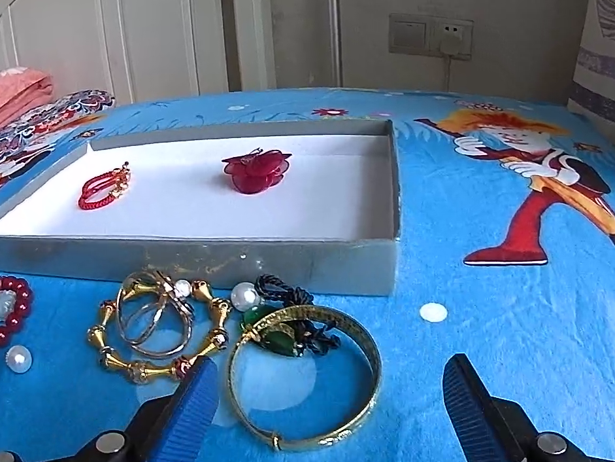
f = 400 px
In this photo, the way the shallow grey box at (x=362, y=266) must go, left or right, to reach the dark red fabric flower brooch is left.
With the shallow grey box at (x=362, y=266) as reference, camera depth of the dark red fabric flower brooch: farther.
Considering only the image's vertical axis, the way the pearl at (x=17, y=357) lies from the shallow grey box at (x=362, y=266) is down.
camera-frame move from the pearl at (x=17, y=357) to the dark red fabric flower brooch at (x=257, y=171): 10.0 centimetres to the right, 10.6 centimetres up and 11.6 centimetres forward
